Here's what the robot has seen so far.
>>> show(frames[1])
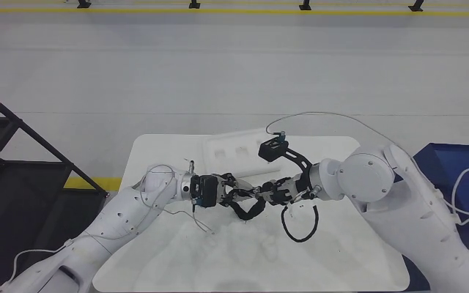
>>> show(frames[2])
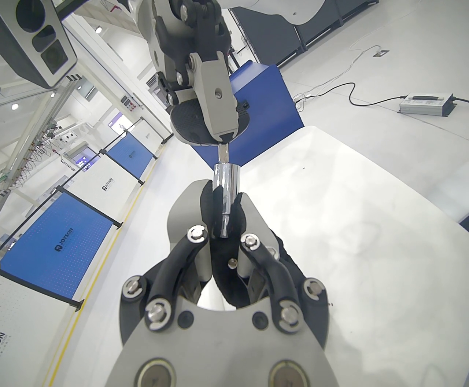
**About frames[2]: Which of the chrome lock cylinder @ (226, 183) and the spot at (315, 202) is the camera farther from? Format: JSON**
{"value": "spot at (315, 202)"}

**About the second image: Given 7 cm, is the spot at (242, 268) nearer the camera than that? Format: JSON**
{"value": false}

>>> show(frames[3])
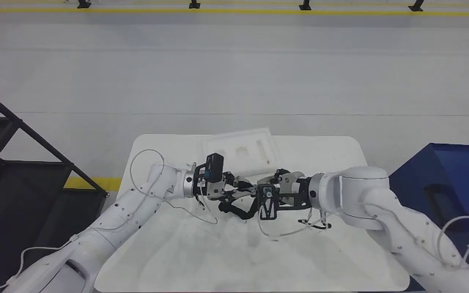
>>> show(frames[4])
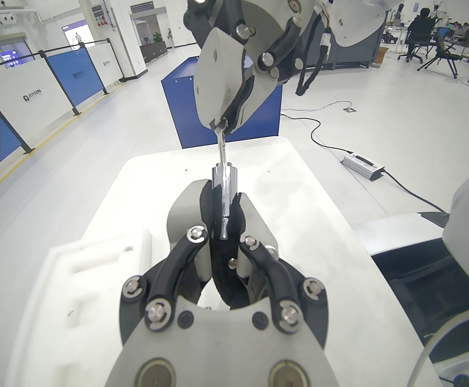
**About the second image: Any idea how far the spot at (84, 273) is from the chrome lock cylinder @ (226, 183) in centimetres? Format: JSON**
{"value_cm": 326.7}

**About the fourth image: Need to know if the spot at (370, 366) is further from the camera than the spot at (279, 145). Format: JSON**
{"value": false}

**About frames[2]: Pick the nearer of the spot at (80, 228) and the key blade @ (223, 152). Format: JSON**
{"value": "key blade @ (223, 152)"}

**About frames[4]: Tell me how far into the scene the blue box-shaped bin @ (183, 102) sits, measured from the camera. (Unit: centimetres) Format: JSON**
{"value_cm": 61.3}

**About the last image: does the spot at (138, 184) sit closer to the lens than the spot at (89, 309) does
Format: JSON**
{"value": false}

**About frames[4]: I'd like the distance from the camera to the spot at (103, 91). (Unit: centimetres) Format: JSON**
{"value_cm": 425.9}

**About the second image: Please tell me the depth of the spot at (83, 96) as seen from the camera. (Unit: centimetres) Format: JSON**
{"value_cm": 542.3}

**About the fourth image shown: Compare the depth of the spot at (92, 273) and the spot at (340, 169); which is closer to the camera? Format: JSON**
{"value": "spot at (92, 273)"}

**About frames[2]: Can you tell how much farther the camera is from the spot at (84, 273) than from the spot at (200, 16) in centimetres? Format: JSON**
{"value_cm": 233.4}

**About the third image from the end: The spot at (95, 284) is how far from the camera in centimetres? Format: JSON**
{"value_cm": 229.2}

